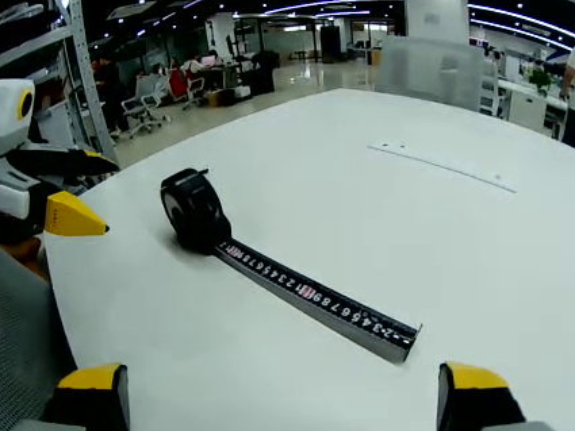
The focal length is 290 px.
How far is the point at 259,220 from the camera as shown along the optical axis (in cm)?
36.0

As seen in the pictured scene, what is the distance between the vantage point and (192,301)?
0.842 ft

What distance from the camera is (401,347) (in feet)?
0.597

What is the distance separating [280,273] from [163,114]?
482.3cm

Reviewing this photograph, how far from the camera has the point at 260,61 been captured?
15.559 ft

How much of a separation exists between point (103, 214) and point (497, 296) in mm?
575

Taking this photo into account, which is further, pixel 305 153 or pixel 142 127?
pixel 142 127

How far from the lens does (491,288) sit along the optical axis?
227 millimetres

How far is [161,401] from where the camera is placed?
170 millimetres

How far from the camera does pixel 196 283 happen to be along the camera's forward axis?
0.911 feet

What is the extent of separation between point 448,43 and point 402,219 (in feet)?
3.305

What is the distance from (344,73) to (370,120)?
16.220 ft

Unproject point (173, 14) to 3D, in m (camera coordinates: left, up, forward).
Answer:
(2.419, 4.406, 4.705)

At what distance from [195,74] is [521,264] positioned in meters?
5.294

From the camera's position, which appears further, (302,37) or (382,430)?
(302,37)

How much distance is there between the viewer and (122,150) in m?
3.284

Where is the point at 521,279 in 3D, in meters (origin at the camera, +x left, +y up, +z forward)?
(-0.255, -0.064, 0.228)

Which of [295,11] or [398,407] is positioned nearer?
[398,407]

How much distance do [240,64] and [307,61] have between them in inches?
67.04

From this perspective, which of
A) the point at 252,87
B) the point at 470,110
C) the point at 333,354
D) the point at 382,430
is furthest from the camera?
the point at 252,87

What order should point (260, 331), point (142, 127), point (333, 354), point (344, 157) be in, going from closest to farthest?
point (333, 354), point (260, 331), point (344, 157), point (142, 127)

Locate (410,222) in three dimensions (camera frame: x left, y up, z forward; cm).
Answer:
(-15.0, -0.7, 32.8)

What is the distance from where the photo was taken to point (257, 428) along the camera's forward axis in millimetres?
154
